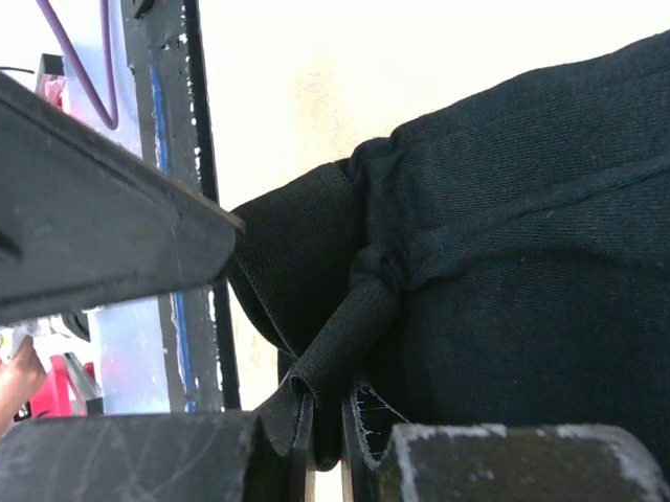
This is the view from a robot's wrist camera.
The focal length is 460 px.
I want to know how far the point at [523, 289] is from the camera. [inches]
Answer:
roughly 3.7in
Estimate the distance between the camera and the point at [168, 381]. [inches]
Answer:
roughly 14.7in
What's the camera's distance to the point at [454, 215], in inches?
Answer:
roughly 4.1in
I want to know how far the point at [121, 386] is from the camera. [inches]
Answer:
roughly 21.9in
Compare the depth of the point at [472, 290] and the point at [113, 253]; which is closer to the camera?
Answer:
the point at [113, 253]
